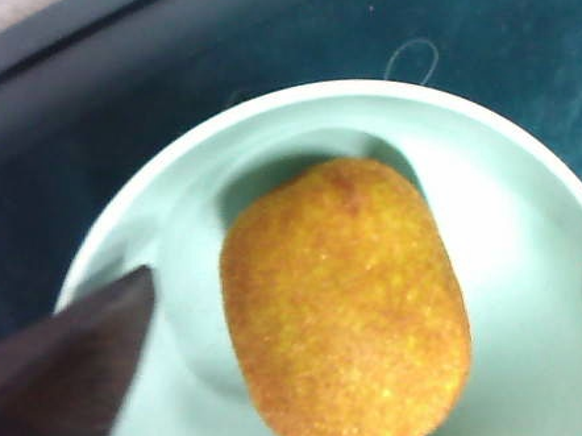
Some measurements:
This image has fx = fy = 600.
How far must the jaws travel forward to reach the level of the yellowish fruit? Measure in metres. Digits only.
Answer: 0.006
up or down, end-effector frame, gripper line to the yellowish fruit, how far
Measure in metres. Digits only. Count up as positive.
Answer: -0.010
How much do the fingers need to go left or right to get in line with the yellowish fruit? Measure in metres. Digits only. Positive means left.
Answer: 0.007
